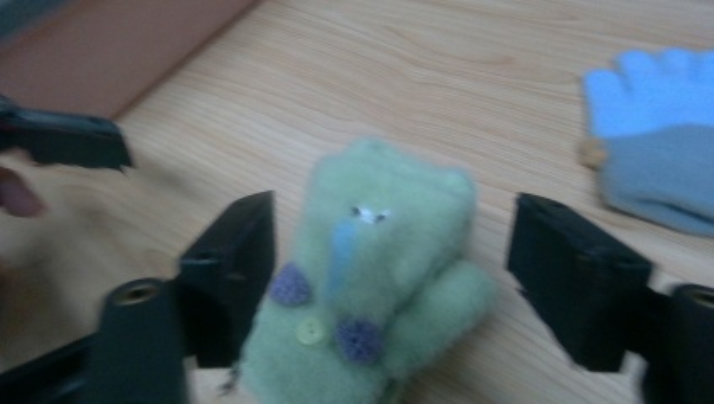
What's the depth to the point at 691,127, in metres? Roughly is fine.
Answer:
0.18 metres or so.
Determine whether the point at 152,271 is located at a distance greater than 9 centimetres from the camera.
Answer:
yes
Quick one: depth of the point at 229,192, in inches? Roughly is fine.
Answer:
Depth: 8 inches.
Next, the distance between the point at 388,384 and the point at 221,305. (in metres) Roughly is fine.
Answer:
roughly 0.08 metres
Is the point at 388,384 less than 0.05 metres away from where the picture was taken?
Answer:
no
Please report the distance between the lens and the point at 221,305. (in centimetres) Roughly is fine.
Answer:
7 centimetres.
